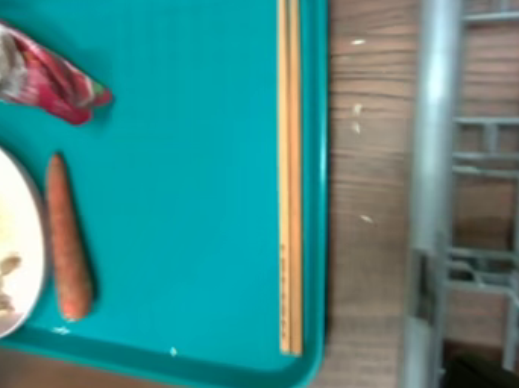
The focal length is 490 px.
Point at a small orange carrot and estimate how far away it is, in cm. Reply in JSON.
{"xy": [73, 278], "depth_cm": 37.5}
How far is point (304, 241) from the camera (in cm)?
31.4
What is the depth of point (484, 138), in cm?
25.9
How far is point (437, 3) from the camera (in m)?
0.18
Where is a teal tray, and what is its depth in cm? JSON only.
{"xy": [157, 15], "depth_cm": 34.3}
